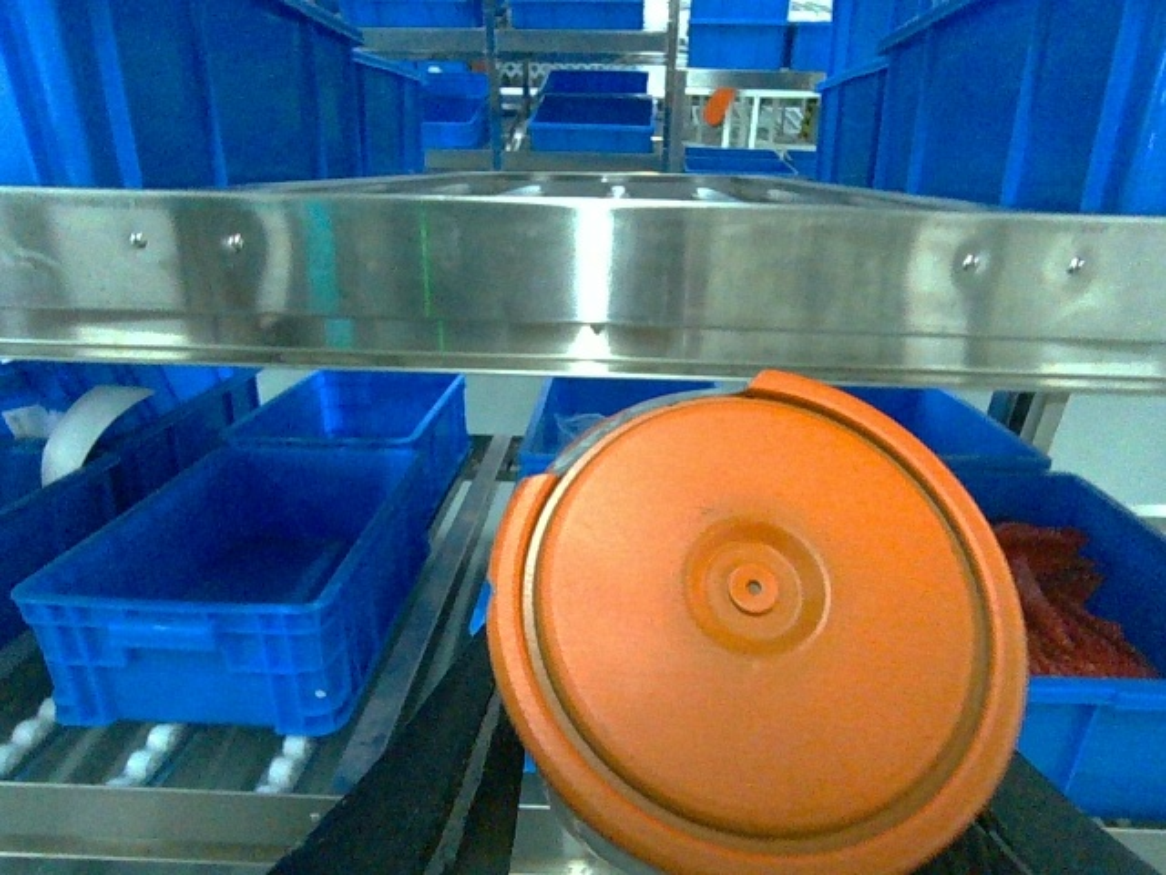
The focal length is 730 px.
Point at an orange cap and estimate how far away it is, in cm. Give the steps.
Position in the image: (758, 627)
Endpoints: (489, 623), (1021, 623)
Apparent size = 1021 - 489 = 532 px
True size ~ 4.8 cm
Distance = focal length * true size / apparent size = 730 * 4.8 / 532 = 6.6 cm
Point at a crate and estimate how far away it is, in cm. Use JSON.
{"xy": [204, 618], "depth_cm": 68.3}
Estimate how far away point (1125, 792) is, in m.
0.687
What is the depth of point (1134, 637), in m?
0.905
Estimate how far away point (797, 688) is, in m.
0.065
